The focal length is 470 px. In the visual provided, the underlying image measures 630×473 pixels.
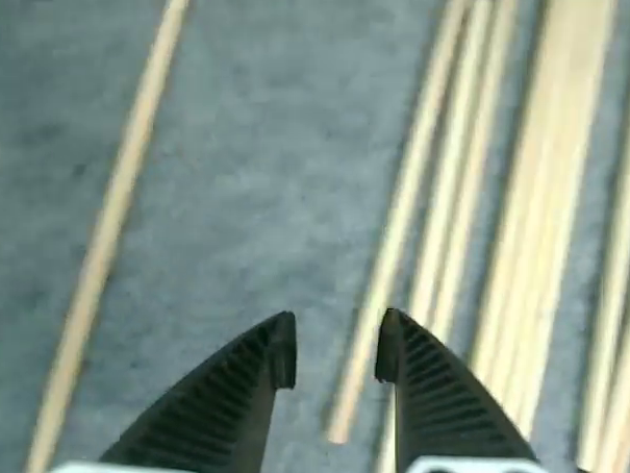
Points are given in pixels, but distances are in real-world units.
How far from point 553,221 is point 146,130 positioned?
143mm

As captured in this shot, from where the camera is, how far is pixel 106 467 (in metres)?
0.077

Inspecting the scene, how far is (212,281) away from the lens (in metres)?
0.155

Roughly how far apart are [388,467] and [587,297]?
87 mm

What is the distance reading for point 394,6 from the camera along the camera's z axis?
0.173 metres

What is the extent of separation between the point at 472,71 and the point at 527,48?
0.024 meters

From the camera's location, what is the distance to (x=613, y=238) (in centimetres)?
16.0

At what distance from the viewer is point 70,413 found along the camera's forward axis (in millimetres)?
148

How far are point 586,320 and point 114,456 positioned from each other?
0.482 ft

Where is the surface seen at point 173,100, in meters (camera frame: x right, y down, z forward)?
(-0.049, -0.047, 0.165)

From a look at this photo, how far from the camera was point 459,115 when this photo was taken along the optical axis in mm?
164

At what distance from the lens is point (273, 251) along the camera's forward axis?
0.516ft

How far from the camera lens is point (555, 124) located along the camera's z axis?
164mm

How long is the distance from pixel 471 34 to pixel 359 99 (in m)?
0.047

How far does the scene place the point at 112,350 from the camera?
15.1 cm

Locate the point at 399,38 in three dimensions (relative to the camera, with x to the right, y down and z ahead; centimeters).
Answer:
(3.1, -7.2, 17.1)

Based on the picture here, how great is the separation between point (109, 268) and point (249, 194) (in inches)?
2.00

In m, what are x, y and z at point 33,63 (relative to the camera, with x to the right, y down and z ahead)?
(-0.096, -0.060, 0.166)
